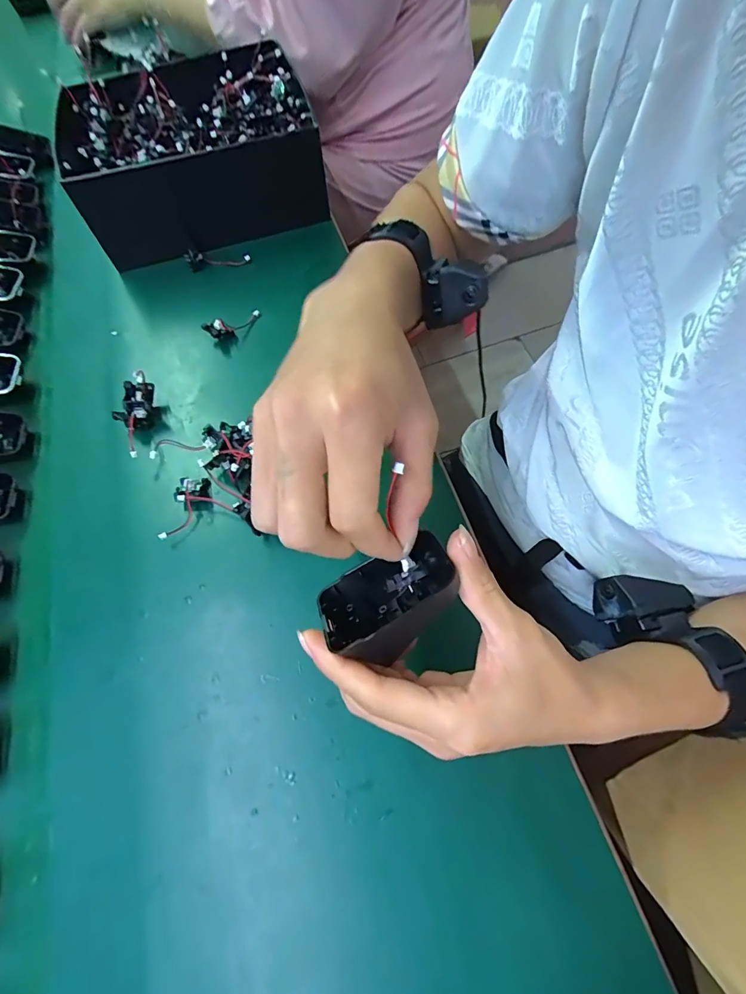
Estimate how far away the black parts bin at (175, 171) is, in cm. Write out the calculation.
Edges: (63, 187), (316, 127)
Actual size ≈ 27.0 cm
Size in pixels = √((316 - 63)² + (187 - 127)²) = 260 px
Focal length ≈ 430 px
Depth = focal length × actual size / size in pixels = 430 × 27.0 / 260 = 44.7 cm
